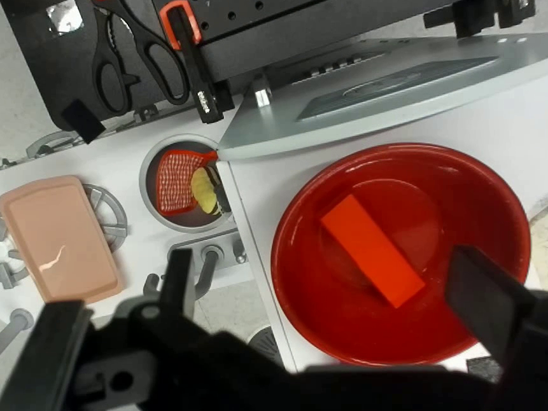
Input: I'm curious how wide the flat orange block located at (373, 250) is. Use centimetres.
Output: 2.9 cm
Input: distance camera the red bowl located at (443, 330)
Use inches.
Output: 12.9 in
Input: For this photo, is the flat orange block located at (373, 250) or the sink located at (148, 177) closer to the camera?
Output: the flat orange block
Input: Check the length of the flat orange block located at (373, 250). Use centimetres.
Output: 8.9 cm
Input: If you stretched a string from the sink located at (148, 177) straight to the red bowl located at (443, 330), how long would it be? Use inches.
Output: 20.7 in
